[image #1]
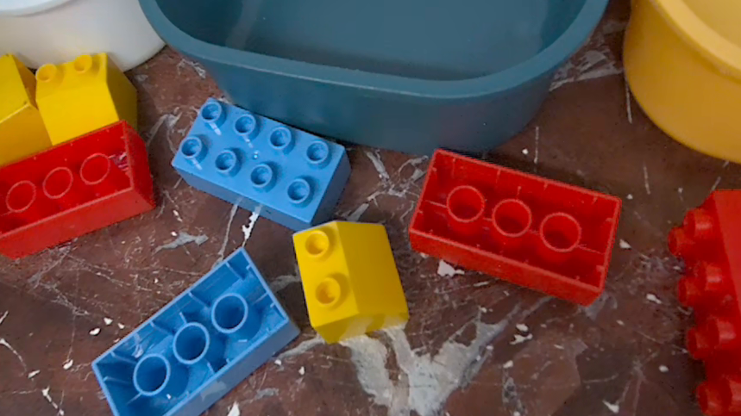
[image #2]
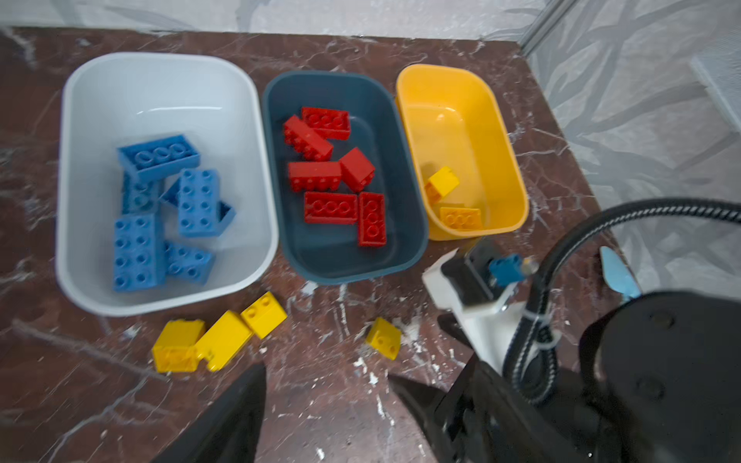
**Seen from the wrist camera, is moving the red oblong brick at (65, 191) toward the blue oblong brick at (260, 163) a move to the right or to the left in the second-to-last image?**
right

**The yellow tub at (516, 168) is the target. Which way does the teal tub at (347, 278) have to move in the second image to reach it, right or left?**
right

